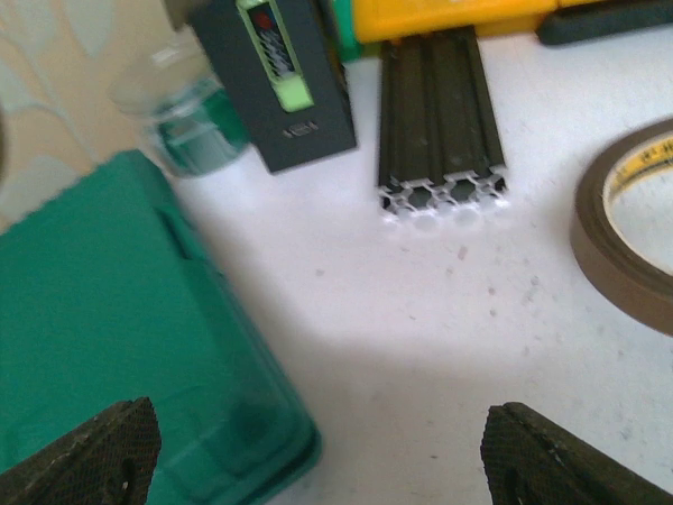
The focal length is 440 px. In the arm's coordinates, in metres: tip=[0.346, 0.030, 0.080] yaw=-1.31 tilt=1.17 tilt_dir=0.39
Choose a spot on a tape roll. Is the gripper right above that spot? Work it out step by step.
Tape roll: pixel (634, 285)
Spot straight below the gripper: (392, 503)
Error right in the image ≈ 0.095 m
Error up in the image ≈ 0.058 m
Image right, in the arm's axes = (cos(yaw), sin(yaw)) = (cos(-1.31), sin(-1.31)) = (0.258, -0.966)
Image up, in the arm's axes = (-sin(yaw), cos(yaw)) = (0.966, 0.258)
Move = error right · image right + error up · image up = 0.095 · (0.258, -0.966) + 0.058 · (0.966, 0.258) = (0.081, -0.077) m
Goal = tip + move = (0.346, 0.030) + (0.081, -0.077) = (0.427, -0.047) m
Distance to move = √(0.081² + (-0.077)²) = 0.112 m
Lined up (within 0.02 m)? 0.112 ≥ 0.02, so no
